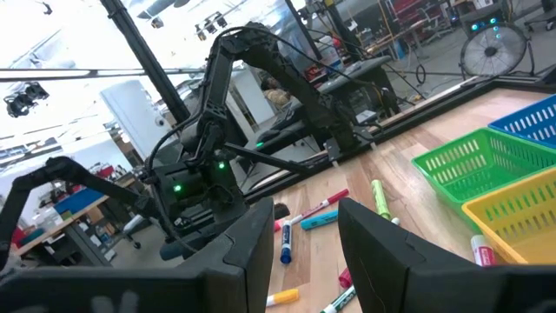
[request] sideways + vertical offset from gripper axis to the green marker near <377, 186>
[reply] Right: 16.2 centimeters; down: 16.5 centimeters
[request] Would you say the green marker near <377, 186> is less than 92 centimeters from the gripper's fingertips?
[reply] Yes
